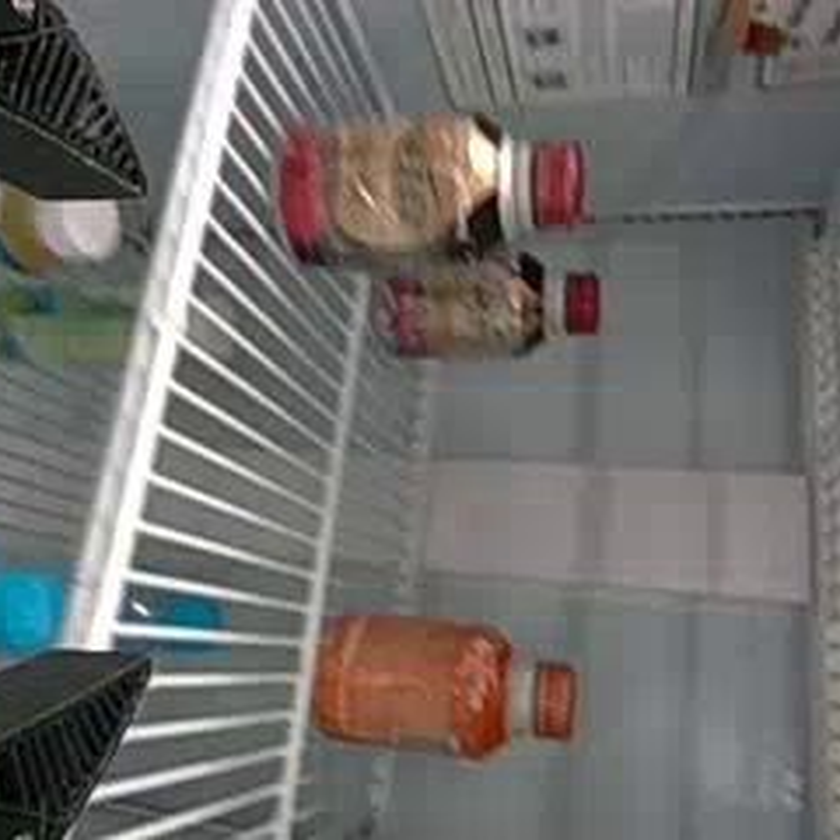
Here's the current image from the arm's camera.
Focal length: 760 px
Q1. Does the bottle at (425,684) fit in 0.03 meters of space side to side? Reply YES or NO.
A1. NO.

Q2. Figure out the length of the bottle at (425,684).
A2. 0.128 meters, roughly.

